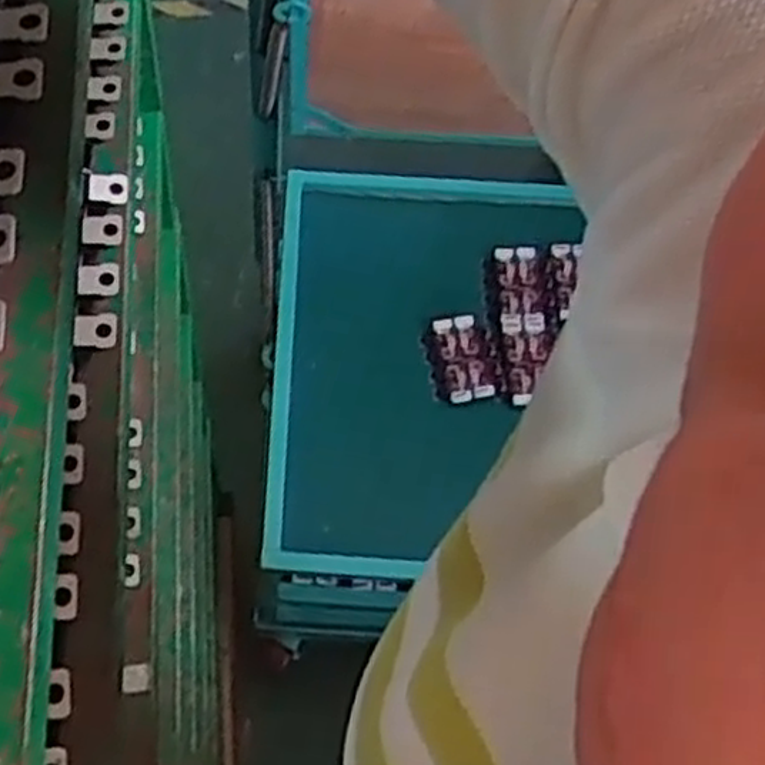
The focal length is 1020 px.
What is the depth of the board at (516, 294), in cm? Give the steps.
Edges: (521, 245), (520, 331)
Physical span ≈ 10.8 cm
Apparent span = √((521 - 520)² + (331 - 245)²) = 86 px
Depth = focal length × physical span / apparent span = 1020 × 10.8 / 86 = 128.1 cm
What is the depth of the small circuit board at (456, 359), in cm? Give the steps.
Edges: (450, 316), (471, 403)
Physical span ≈ 11.0 cm
Apparent span = √((471 - 450)² + (403 - 316)²) = 89 px
Depth = focal length × physical span / apparent span = 1020 × 11.0 / 89 = 126.1 cm
